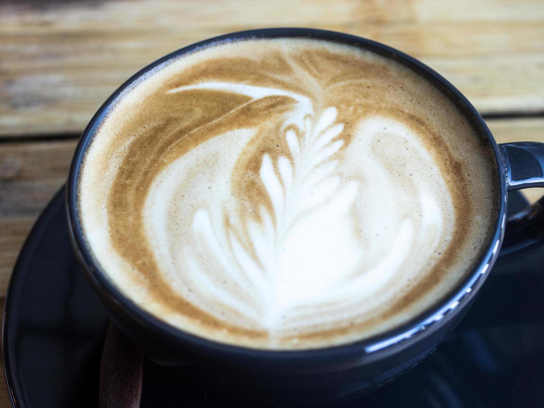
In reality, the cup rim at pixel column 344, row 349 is 95 mm wide.
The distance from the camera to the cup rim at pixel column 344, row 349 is 185 mm.
